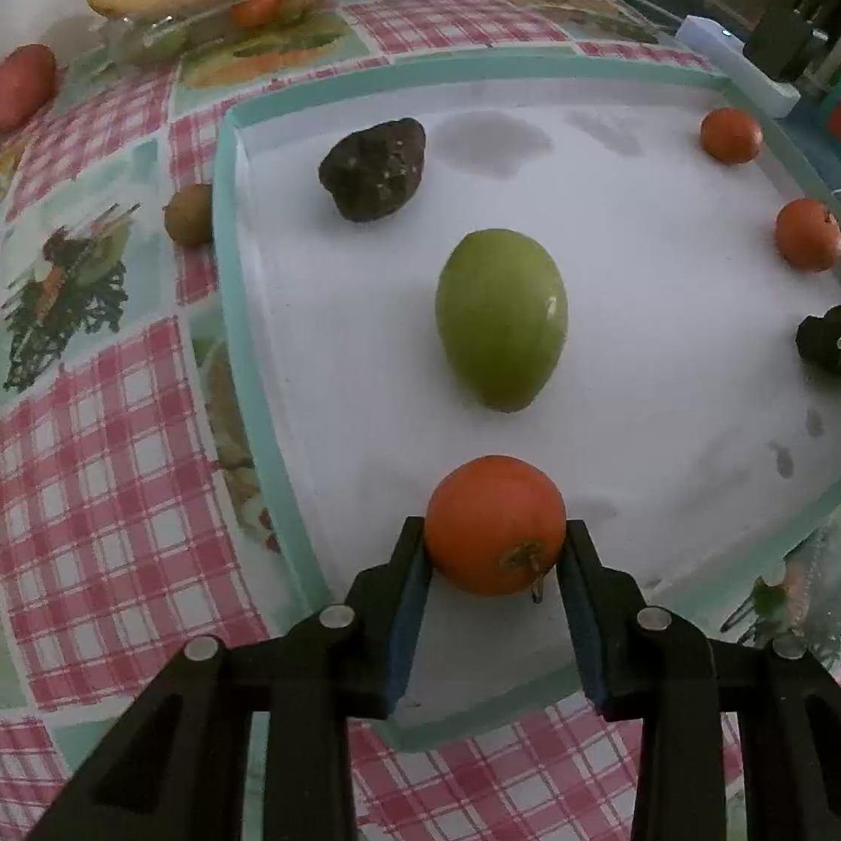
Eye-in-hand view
Compared with the dark brown fruit @ x=370, y=172, is the orange fruit @ x=732, y=135 on the right or the left in the picture?
Answer: right
What vertical direction in the picture is the orange-red fruit @ x=495, y=516 from the dark brown fruit @ x=370, y=172, up or down?
Answer: down
What is the depth of the orange fruit @ x=732, y=135 relative to the orange-red fruit @ x=495, y=516, as seen from the camera: closer or farther?
Answer: farther
Relative position in the image: is the orange fruit @ x=732, y=135 right or left of the orange-red fruit @ x=495, y=516?
Answer: right
Relative position in the image: is the green mango @ x=499, y=297 right or left of the dark brown fruit @ x=370, y=172?
Answer: right
With the gripper fingers opening to 5 cm, is the orange-red fruit @ x=495, y=516 too wide to fit between them? Return a boolean.
Answer: False
